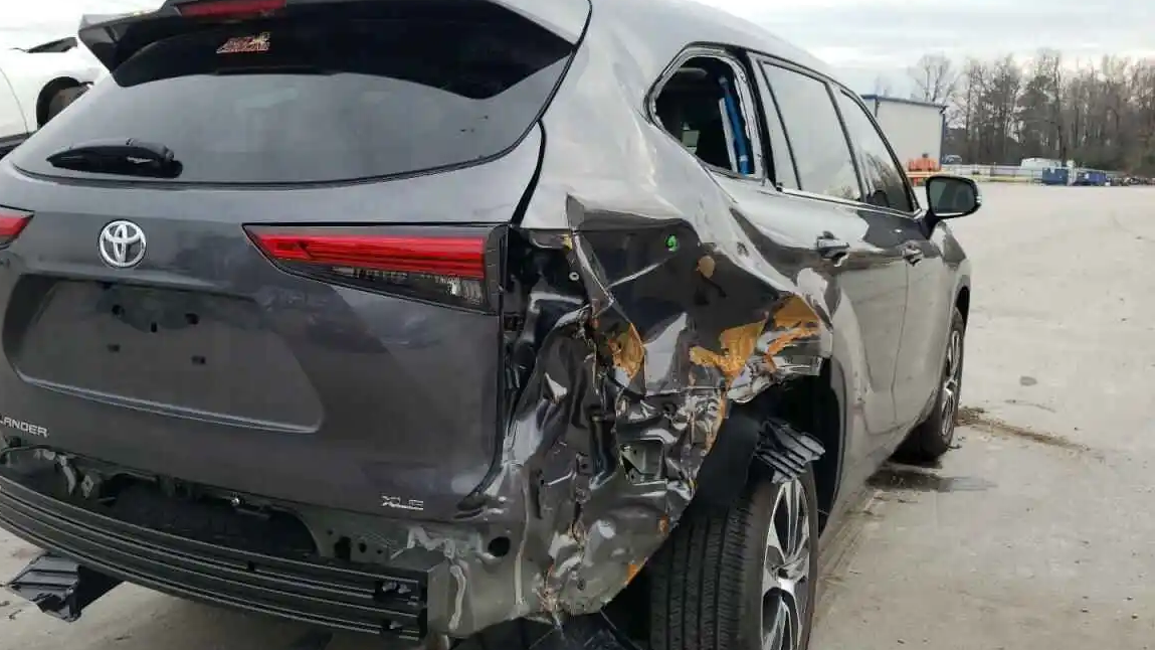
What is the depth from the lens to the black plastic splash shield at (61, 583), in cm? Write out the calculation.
Edge pixels: (4, 587), (119, 580)
Physical span across the line of sight ~ 29.4 cm
Span in pixels = sqrt((119 - 4)**2 + (587 - 580)**2) = 115 px
Focal length ~ 1070 px
Depth = focal length * physical span / span in pixels = 1070 * 29.4 / 115 = 273.5 cm
